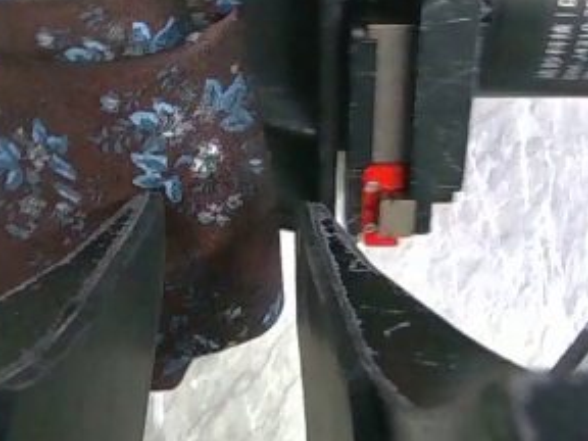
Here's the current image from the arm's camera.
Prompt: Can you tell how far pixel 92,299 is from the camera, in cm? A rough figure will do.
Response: 10 cm.

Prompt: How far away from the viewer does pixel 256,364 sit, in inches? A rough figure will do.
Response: Roughly 10 in from the viewpoint.

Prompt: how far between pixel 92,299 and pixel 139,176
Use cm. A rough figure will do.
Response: 5 cm

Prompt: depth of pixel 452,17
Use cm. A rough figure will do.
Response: Estimated at 13 cm.

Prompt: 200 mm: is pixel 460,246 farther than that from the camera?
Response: Yes.

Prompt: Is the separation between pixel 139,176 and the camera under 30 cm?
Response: Yes.

